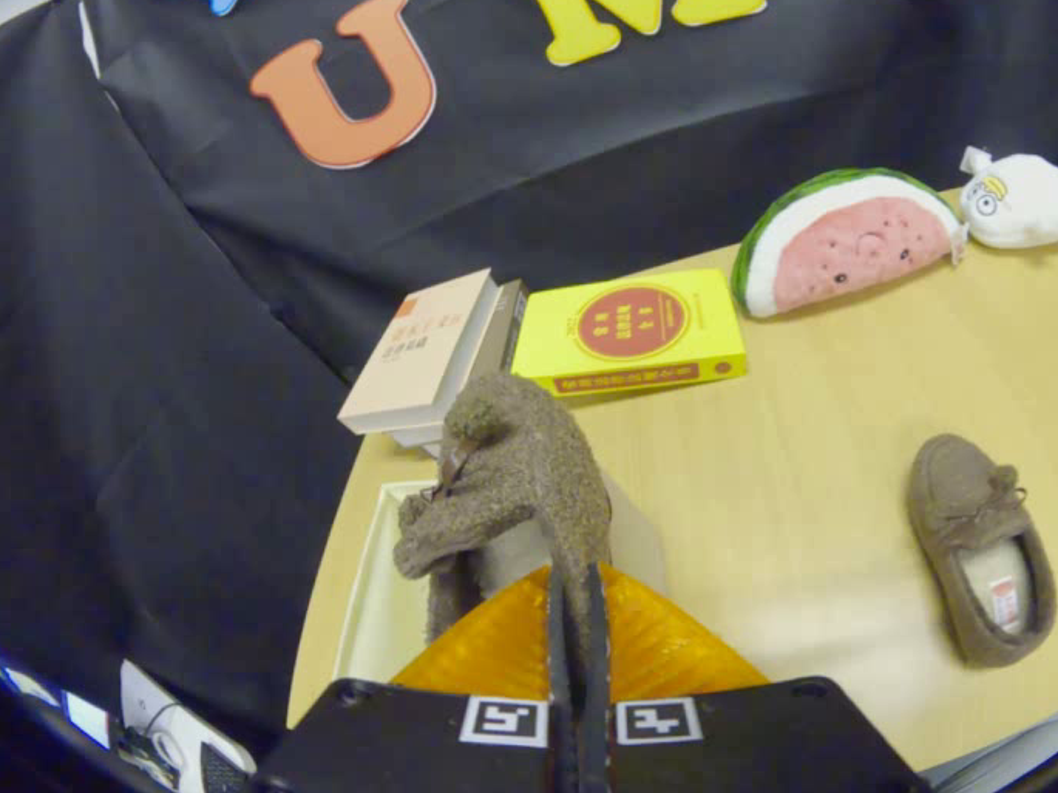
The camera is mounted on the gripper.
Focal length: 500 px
- max dimension of the yellow book: 0.264 m
- 3D distance between the watermelon plush located at (x=864, y=224) and the fuzzy grey-brown shoe located at (x=967, y=498): 0.363 m
- the yellow book distance from viewpoint: 0.572 m
